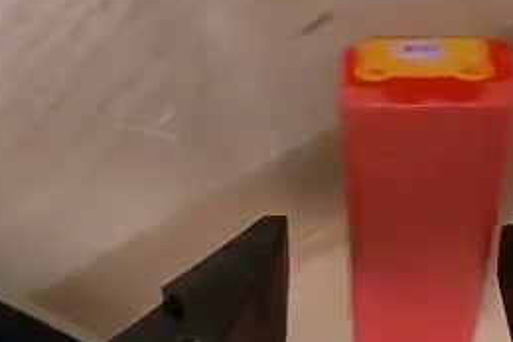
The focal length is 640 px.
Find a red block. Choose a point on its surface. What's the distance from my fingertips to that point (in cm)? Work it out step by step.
Where the fingertips would meet: pixel (398, 256), depth ≈ 11.0 cm
Red block: pixel (433, 87), depth ≈ 8.1 cm
Ahead = object depth - fingertip depth = 8.1 - 11.0 = -2.9 cm
Right of the fingertips ≈ 0.2 cm
Down from the fingertips ≈ -2.6 cm
Total distance = √(ahead² + right² + down²) = √((-2.9)² + 0.2² + (-2.6)²) = 3.9 cm
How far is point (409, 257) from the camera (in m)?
0.10
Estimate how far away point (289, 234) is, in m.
0.12
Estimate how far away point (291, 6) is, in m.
0.09
